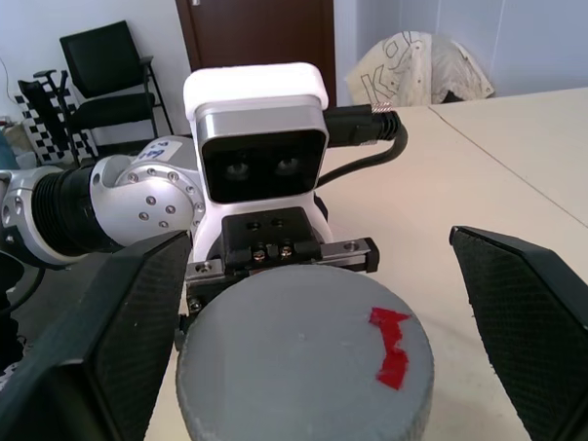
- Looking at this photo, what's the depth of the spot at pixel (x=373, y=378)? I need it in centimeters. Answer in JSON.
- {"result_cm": 6.8}
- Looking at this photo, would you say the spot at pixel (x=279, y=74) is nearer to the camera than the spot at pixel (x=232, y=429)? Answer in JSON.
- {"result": false}
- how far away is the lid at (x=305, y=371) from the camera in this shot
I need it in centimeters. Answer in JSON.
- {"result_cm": 7.1}
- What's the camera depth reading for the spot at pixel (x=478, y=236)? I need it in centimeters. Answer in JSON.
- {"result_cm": 9.0}
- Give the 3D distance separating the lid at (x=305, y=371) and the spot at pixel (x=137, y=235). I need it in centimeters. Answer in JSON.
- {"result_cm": 19.8}
